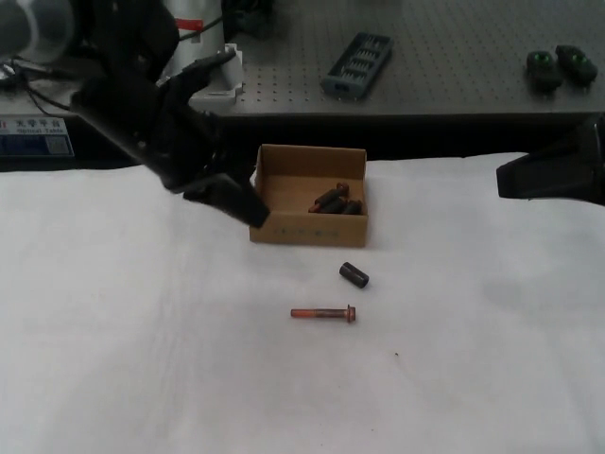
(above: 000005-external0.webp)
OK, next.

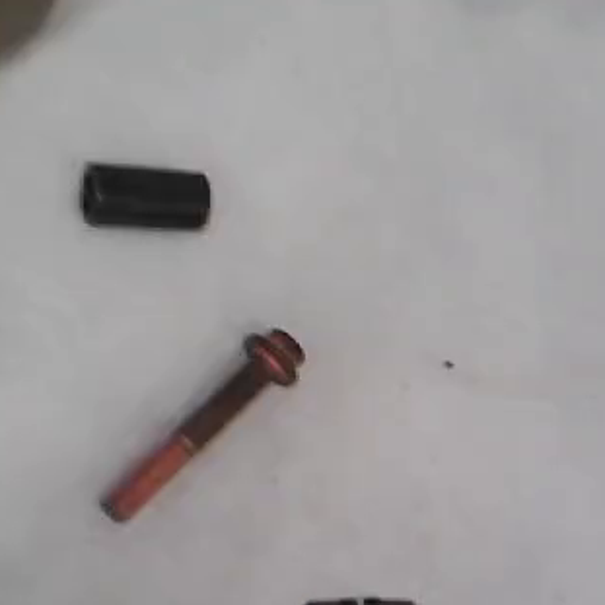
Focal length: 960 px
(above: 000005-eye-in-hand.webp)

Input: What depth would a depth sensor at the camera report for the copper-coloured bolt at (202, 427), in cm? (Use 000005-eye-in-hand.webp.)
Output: 28.9
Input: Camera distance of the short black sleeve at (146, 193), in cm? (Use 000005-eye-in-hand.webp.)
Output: 28.9
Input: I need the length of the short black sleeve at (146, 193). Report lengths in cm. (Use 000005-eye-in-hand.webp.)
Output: 3.9
